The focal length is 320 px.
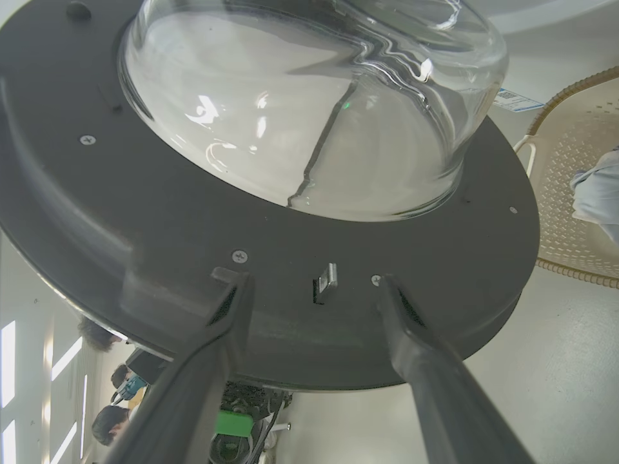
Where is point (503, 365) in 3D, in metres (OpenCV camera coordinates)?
(0.321, 0.220, 0.520)

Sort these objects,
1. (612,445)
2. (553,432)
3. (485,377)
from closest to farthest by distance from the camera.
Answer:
(612,445) → (553,432) → (485,377)

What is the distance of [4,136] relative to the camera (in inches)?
5.34

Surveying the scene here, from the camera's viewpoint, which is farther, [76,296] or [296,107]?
[296,107]

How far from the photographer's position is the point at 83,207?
5.07 inches

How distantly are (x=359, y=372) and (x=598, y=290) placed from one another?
17.80 inches

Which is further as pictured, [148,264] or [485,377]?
[485,377]

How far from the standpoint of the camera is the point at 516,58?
0.39 m

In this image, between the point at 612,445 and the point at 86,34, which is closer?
the point at 86,34

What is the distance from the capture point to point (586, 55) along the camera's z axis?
341 mm

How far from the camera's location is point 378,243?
0.17 metres

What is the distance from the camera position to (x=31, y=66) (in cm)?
15.2

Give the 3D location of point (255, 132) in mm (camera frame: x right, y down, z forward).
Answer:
(-28, -52, 166)

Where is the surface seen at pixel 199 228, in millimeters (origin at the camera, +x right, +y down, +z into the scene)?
(-49, -1, 144)

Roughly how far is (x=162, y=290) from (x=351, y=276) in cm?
8.4

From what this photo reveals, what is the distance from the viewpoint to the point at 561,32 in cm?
31.5

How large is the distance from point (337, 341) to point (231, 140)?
0.368 ft

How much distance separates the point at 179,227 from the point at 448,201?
166mm

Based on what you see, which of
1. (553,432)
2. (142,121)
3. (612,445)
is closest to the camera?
(142,121)

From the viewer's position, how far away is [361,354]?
13.9 cm

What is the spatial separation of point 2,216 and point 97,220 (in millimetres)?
36

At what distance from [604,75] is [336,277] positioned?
404 mm

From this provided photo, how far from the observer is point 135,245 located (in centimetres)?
12.9
